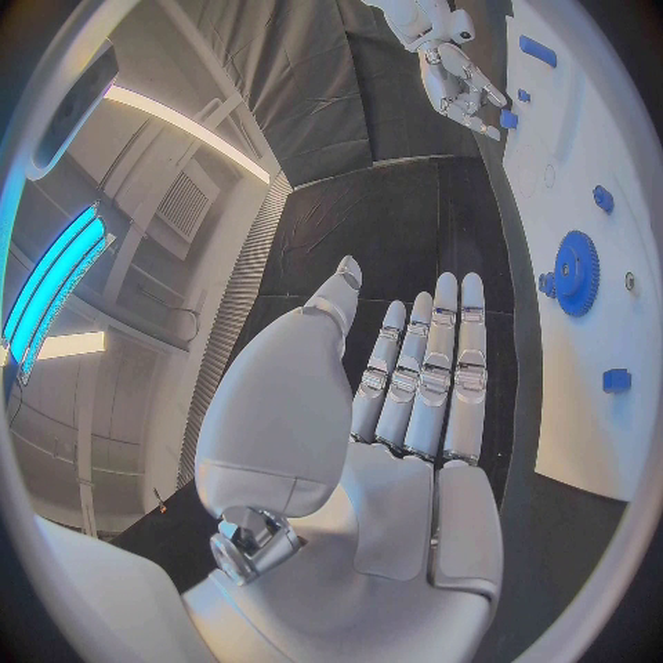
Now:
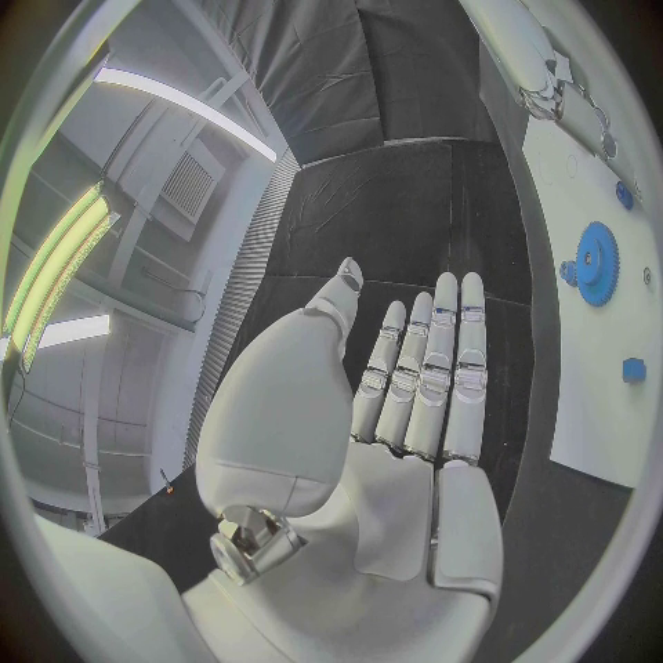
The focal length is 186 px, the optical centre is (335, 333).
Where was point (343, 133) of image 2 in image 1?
[333, 155]
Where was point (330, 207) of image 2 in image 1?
[321, 228]
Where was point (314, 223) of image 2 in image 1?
[305, 243]
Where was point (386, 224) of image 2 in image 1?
[375, 243]
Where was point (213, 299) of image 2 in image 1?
[207, 318]
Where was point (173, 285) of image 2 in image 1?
[167, 303]
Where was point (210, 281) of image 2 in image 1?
[204, 300]
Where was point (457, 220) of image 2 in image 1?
[445, 236]
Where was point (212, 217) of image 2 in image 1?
[206, 237]
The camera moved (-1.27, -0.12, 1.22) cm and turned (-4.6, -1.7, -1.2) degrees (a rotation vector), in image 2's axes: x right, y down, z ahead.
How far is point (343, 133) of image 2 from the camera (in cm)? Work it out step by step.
In image 1: (333, 155)
Lens distortion: small
With the camera's turn undone = (333, 155) rotated by (4.6, 1.7, 1.2) degrees = (343, 124)
Disparity in y = 124 - 133 = -9 px, too small to triangulate
Depth by eye: about 94.2 cm
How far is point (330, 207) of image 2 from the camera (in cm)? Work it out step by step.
In image 1: (321, 228)
Lens distortion: too large to triangulate
Depth by eye: about 97.9 cm
